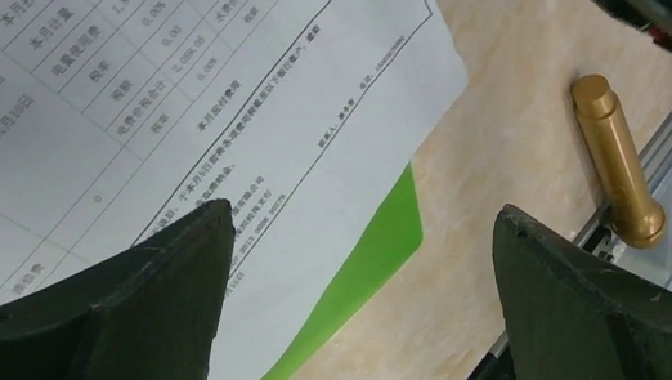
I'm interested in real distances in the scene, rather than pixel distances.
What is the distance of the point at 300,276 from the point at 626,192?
1.078 feet

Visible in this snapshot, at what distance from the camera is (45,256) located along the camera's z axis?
0.187 meters

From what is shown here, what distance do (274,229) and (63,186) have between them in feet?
0.306

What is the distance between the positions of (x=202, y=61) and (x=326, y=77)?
6.0cm

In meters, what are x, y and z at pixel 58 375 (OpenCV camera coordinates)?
(-0.033, 0.022, 0.070)

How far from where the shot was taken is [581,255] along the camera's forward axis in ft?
0.342

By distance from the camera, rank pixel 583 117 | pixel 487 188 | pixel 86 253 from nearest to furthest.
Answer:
1. pixel 86 253
2. pixel 487 188
3. pixel 583 117

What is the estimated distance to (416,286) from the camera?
0.350m

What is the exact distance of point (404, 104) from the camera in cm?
28.1

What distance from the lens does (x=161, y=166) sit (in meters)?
0.203

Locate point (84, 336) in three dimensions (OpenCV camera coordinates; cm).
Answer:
(-3.3, 1.9, 7.6)

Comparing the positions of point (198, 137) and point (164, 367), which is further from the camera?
point (198, 137)

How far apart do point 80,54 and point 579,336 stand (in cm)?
15.7

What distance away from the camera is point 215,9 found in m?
0.195

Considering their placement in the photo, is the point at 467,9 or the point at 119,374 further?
the point at 467,9

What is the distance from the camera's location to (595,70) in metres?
0.414

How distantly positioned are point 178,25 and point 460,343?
322 mm

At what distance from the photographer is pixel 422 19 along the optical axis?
0.874 feet

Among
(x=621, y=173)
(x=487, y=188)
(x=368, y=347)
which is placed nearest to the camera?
(x=368, y=347)

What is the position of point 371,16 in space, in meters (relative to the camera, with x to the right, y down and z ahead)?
(0.016, -0.078, 0.243)

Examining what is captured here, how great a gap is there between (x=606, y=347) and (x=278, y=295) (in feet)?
0.657

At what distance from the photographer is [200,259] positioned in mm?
124

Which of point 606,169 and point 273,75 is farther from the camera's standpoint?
point 606,169
